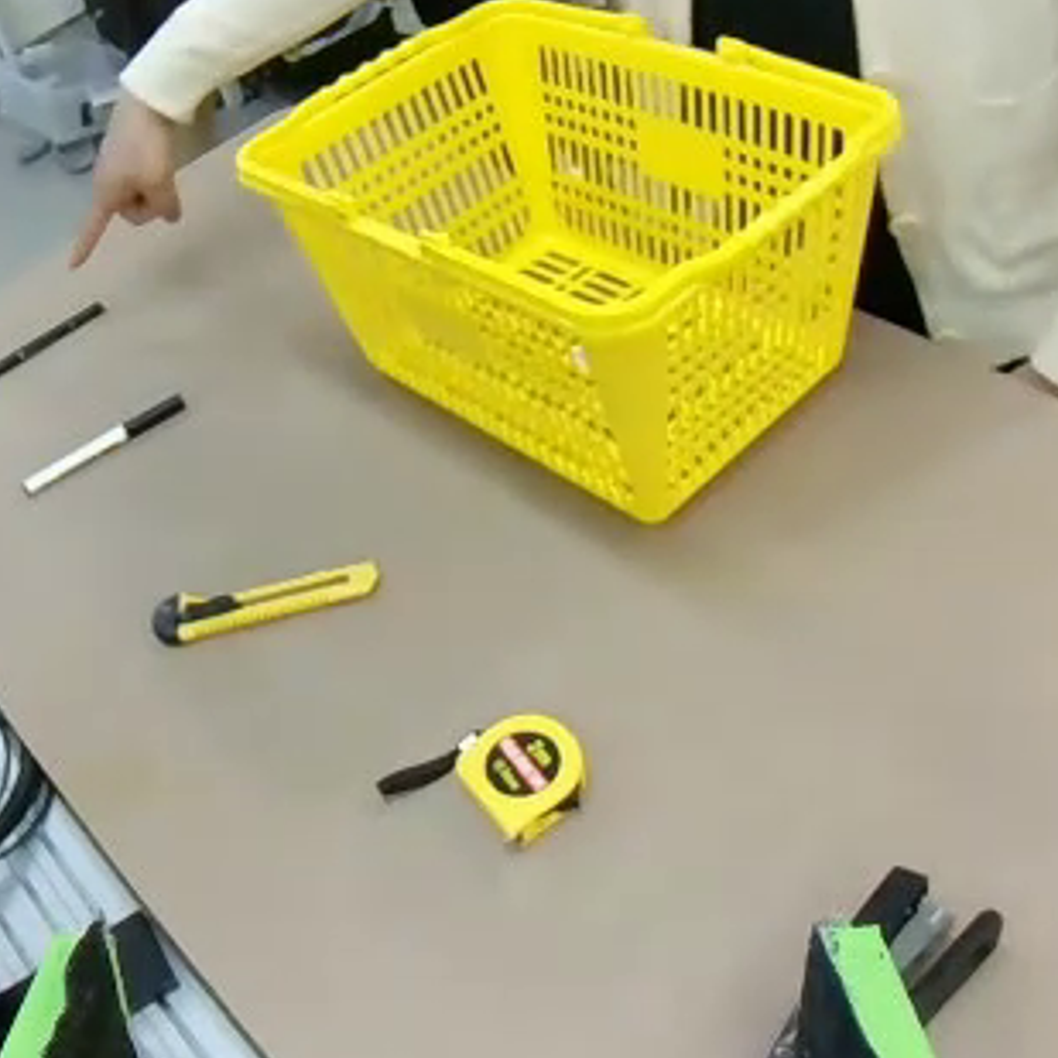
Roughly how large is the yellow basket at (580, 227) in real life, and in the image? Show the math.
Physical size ≈ 39.5 cm
Edge pixels: (253, 139), (846, 332)
Size in the image = √((846 − 253)² + (332 − 139)²) = 624 px
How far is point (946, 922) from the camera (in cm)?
50.7
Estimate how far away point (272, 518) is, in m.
0.806
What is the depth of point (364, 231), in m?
0.675
